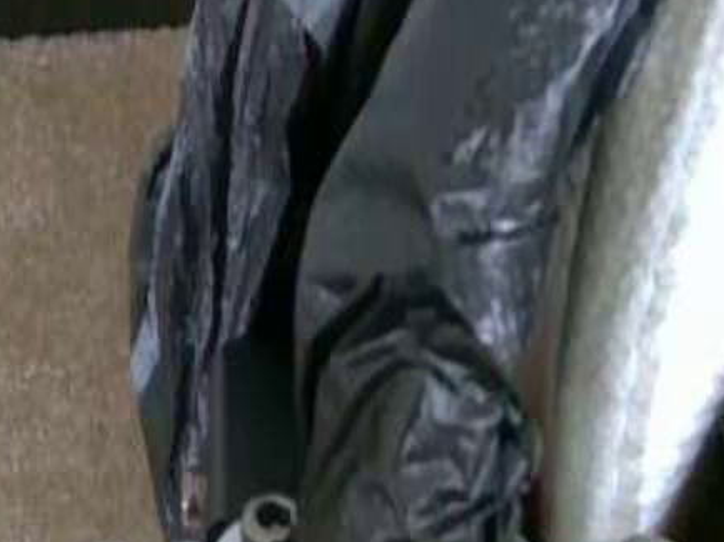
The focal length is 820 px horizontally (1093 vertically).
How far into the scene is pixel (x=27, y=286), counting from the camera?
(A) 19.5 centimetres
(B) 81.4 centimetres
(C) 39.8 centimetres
C
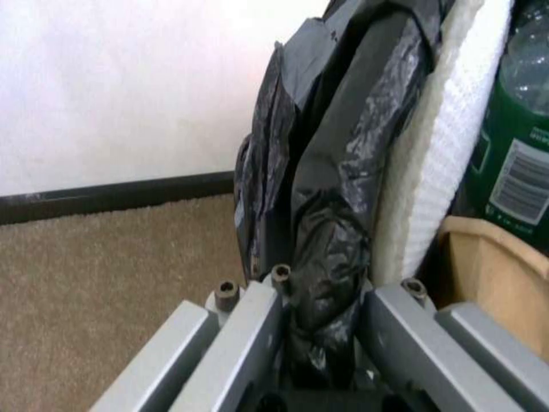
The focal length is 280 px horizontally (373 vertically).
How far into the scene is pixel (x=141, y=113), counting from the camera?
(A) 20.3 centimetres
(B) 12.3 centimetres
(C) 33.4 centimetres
C
